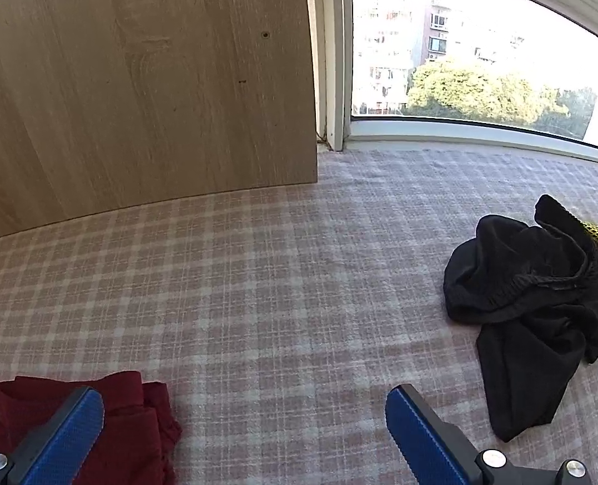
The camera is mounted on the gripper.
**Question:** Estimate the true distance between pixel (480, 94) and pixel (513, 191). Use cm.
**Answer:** Approximately 22.2 centimetres.

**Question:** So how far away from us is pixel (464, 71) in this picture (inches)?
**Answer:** Close to 20.8 inches.

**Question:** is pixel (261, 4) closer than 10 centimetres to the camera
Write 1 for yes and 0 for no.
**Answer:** 0

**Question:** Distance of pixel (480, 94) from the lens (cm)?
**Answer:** 56.1 centimetres.

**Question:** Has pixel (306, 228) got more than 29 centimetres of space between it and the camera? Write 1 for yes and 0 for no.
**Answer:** 1

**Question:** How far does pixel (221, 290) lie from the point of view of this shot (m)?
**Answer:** About 0.346 metres.

